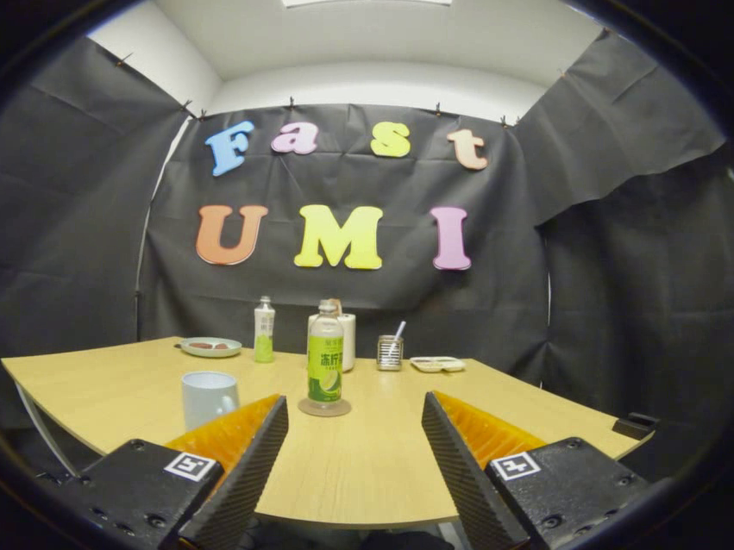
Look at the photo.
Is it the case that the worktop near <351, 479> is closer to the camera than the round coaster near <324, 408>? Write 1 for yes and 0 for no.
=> 1
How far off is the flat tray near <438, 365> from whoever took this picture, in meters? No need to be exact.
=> About 0.77 m
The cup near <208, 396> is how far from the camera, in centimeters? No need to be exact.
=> About 25 cm
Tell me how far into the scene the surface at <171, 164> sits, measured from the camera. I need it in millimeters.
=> About 1063 mm
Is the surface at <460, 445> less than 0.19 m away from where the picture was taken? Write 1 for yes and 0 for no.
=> 1
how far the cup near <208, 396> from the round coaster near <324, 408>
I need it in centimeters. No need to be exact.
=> About 24 cm
